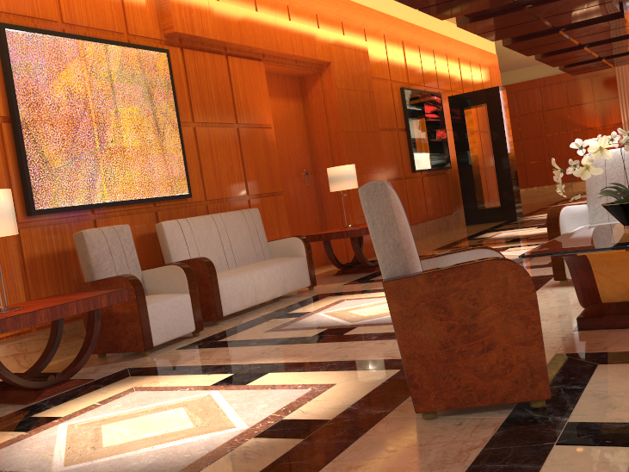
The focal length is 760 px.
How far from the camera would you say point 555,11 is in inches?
475

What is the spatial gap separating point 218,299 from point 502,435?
4.01m

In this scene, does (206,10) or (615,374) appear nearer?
(615,374)

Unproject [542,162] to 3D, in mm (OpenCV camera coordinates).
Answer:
(7493, -2418, 25222)

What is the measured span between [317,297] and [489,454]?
4.78 m

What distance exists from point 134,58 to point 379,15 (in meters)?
6.54

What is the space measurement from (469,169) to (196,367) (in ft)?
35.1

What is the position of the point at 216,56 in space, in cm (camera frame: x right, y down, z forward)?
(-106, -193, 820)

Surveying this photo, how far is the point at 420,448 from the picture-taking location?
2705mm

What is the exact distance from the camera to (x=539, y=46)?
1541cm

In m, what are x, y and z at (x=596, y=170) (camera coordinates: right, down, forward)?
(1.61, -0.37, 4.39)

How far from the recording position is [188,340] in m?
5.87

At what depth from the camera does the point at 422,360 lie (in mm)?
2951

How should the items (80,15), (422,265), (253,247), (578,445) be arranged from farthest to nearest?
(253,247), (80,15), (422,265), (578,445)

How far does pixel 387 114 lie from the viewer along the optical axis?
485 inches

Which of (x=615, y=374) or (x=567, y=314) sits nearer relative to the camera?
(x=615, y=374)

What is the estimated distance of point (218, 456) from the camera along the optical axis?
9.63 feet

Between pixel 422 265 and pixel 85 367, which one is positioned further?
pixel 85 367

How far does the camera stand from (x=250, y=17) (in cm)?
863

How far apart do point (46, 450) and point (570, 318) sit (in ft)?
9.87

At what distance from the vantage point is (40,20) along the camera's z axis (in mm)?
6093

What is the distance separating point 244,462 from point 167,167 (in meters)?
4.74

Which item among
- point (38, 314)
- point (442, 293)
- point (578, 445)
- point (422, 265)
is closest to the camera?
point (578, 445)
